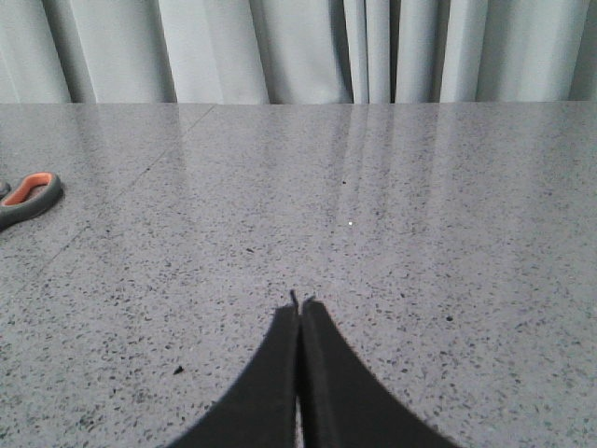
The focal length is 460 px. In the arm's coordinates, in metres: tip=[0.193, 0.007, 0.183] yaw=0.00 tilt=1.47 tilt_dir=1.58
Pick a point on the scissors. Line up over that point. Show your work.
Scissors: pixel (30, 200)
Where the gripper would land: below the image
Gap right in the image: about -0.205 m
Gap up in the image: about 0.225 m
Image right, in the arm's axes = (cos(yaw), sin(yaw)) = (cos(0.00), sin(0.00)) = (1.000, 0.000)
Image up, in the arm's axes = (-sin(yaw), cos(yaw)) = (0.000, 1.000)
Move = gap right * image right + gap up * image up = -0.205 * (1.000, 0.000) + 0.225 * (0.000, 1.000) = (-0.205, 0.225) m
Goal = tip + move = (0.193, 0.007) + (-0.205, 0.225) = (-0.012, 0.232) m
Distance to move = sqrt((-0.205)^2 + 0.225^2) = 0.304 m
Lined up before the move (within 0.02 m)? 0.304 >= 0.02, so no
